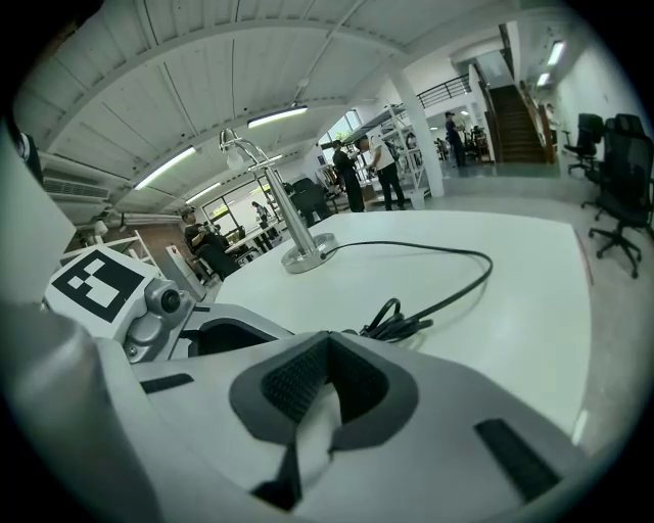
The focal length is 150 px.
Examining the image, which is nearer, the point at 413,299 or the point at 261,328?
the point at 261,328

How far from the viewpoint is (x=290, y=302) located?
258 mm

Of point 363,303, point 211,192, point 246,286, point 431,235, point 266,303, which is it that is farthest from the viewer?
point 211,192

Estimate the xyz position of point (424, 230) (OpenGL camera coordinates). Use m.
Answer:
(0.183, 0.053, -0.266)

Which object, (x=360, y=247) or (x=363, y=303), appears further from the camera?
(x=360, y=247)

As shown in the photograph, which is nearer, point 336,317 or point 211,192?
point 336,317

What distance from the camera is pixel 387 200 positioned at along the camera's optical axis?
8.961 ft

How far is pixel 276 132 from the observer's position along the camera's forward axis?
3.253m

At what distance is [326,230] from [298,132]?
492.8 centimetres

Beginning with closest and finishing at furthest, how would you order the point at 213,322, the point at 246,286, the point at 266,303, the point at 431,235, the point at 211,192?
the point at 213,322 < the point at 431,235 < the point at 266,303 < the point at 246,286 < the point at 211,192

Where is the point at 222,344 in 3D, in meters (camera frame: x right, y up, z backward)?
(-0.097, -0.079, -0.113)

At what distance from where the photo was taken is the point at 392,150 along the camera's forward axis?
2246 millimetres

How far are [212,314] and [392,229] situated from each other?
349 mm

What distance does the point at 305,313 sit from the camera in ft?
0.720

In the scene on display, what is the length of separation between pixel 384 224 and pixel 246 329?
1.195 feet

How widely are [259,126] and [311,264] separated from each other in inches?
157.72

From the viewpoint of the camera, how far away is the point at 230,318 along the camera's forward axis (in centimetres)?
11.9

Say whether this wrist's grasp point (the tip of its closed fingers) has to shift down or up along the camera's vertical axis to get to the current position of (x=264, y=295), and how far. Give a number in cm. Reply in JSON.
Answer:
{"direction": "down", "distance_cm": 3.0}

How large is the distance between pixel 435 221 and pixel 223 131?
0.568m

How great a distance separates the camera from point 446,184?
2.444 metres

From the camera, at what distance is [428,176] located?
242.0 centimetres

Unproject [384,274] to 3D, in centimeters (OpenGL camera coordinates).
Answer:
(8.1, -2.3, -21.6)

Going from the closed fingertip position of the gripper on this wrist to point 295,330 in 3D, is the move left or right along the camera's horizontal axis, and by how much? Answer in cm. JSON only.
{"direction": "left", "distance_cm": 3.8}

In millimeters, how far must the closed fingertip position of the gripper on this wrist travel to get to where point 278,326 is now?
51

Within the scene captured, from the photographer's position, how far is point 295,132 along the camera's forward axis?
12.124 feet

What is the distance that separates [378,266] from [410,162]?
9.599 feet

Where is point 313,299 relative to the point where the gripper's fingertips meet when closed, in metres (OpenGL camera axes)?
(-0.018, -0.013, -0.133)
